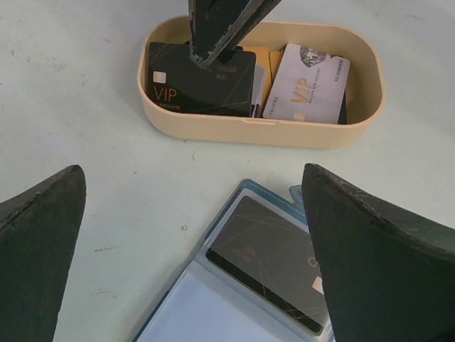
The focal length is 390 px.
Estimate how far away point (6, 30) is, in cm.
37.9
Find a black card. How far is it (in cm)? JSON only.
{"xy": [188, 88], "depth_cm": 30.4}
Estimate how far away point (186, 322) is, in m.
0.249
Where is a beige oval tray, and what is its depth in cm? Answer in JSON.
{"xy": [332, 39], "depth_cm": 33.1}
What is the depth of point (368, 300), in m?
0.093
